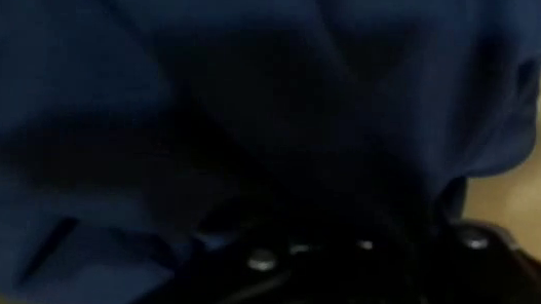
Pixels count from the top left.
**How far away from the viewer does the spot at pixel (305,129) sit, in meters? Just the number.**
0.125

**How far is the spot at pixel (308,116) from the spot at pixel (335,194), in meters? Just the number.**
0.014

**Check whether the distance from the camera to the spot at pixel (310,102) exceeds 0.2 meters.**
no

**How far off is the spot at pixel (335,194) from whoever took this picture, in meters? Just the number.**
0.127

